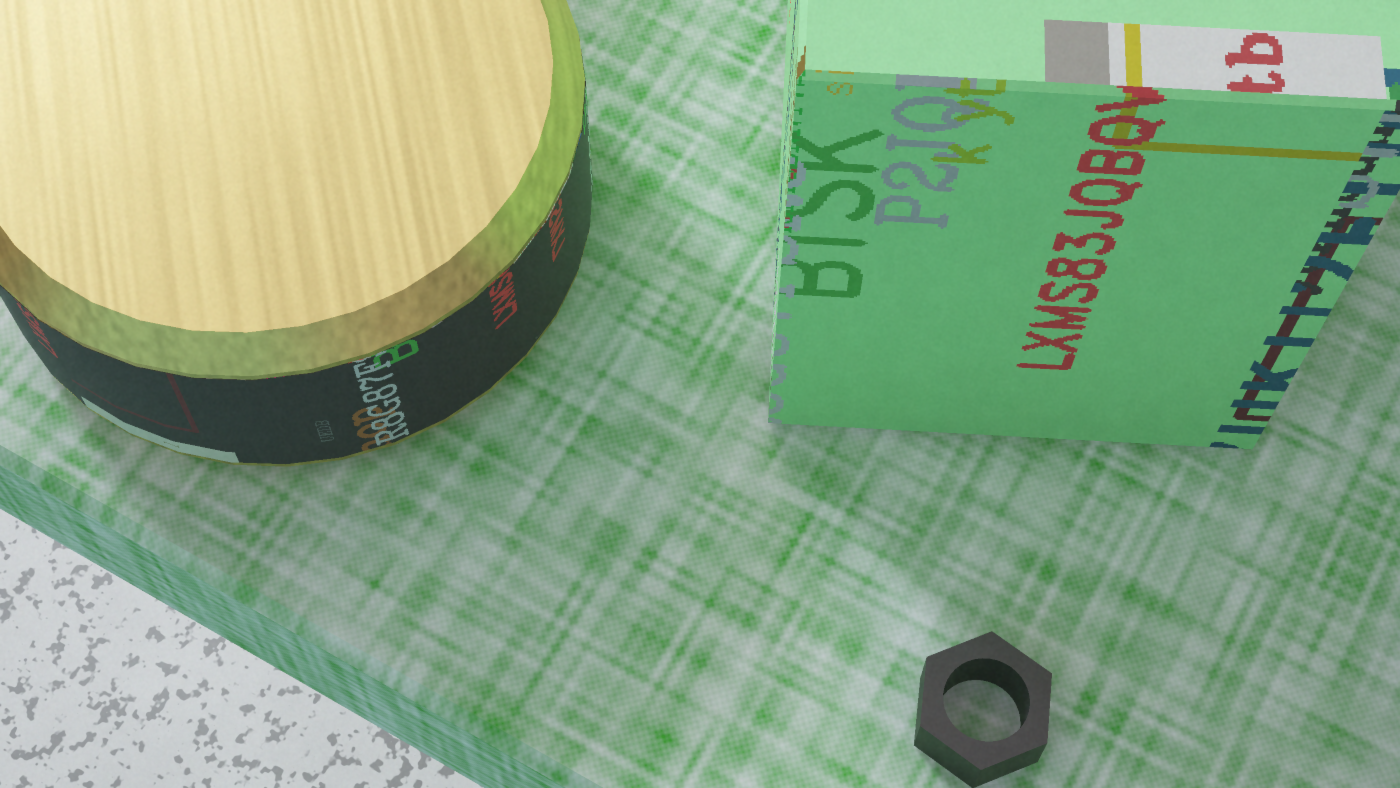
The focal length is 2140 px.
Give me the range from the camera to the nut at column 996, row 670. Tell me briefly.
Answer:
Close to 276 mm.
Quick one: pixel column 843, row 252 nearer the lens than pixel column 1342, row 380?
Answer:
yes
Does pixel column 527, row 3 fall at a range of less than 600 mm from the camera?
Answer:
yes
Let me know the depth of pixel column 1290, row 23. Tell me briefly.
Answer:
About 225 mm from the camera.
Along the viewing direction, how far away is pixel column 601, row 482? Tell me briefly.
Answer:
Its depth is about 292 mm.
What's the distance to pixel column 1245, row 759 from the camera position? Tell me briefly.
Answer:
It's roughly 276 mm from the lens.
Compute the depth of pixel column 575, row 785 in camera coordinates. Tell me briefly.
Answer:
Its depth is about 275 mm.
